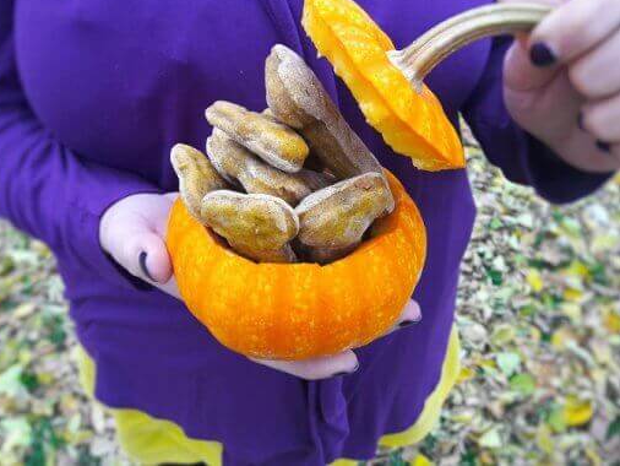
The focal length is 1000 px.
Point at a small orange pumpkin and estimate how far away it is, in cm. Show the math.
Pixel: (299, 287)
Endpoints: (181, 294), (417, 280)
Span in pixels = √((417 - 181)² + (294 - 280)²) = 236 px
Real span ≈ 9.8 cm
Distance from the camera = focal length × real span / span in pixels = 1000 × 9.8 / 236 = 41.5 cm
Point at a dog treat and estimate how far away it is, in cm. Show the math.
Pixel: (314, 115)
Endpoints: (268, 55), (389, 190)
Span in pixels = √((389 - 268)² + (190 - 55)²) = 181 px
Real span ≈ 7.4 cm
Distance from the camera = focal length × real span / span in pixels = 1000 × 7.4 / 181 = 40.9 cm
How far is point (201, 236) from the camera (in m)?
0.427
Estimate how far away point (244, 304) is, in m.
0.412
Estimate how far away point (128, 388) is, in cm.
61.1
